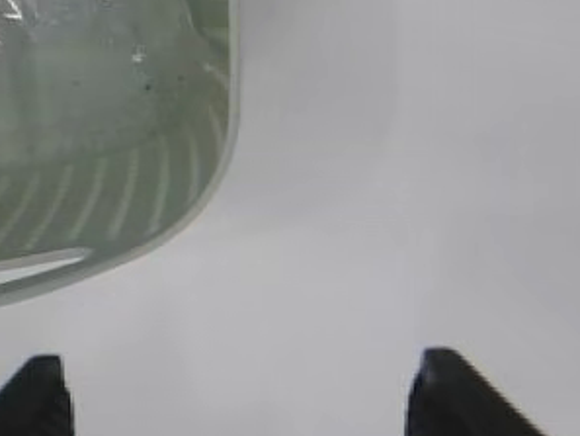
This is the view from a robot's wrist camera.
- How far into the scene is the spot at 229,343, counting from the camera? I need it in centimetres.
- about 30.4 cm
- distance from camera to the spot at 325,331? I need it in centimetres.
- about 30.4 cm
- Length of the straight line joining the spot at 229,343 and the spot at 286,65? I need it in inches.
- about 3.5 in
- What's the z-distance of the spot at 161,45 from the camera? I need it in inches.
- about 11.1 in
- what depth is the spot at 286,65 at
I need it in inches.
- about 11.3 in
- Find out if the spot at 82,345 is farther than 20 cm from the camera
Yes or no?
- yes
